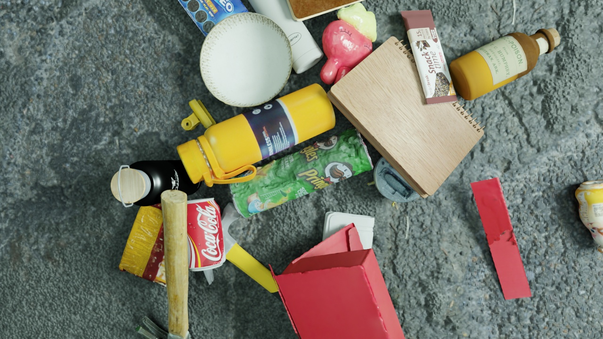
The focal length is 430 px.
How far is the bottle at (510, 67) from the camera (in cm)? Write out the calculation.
Edges: (453, 84), (559, 34)
Real size parallel to the image plane ≈ 17.8 cm
Size in the image = √((559 - 453)² + (84 - 34)²) = 117 px
Distance = focal length × real size / size in the image = 430 × 17.8 / 117 = 65.4 cm
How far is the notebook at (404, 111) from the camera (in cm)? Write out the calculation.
Edges: (358, 63), (456, 167)
Real size parallel to the image plane ≈ 21.6 cm
Size in the image = √((456 - 358)² + (167 - 63)²) = 143 px
Distance = focal length × real size / size in the image = 430 × 21.6 / 143 = 65.0 cm
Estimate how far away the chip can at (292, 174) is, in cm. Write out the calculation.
Edges: (232, 199), (366, 147)
Real size parallel to the image plane ≈ 22.6 cm
Size in the image = √((366 - 232)² + (199 - 147)²) = 144 px
Distance = focal length × real size / size in the image = 430 × 22.6 / 144 = 67.5 cm
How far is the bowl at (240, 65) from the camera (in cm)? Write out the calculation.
Edges: (245, 12), (245, 107)
Real size parallel to the image plane ≈ 14.9 cm
Size in the image = 107 - 12 = 95 px
Distance = focal length × real size / size in the image = 430 × 14.9 / 95 = 67.4 cm
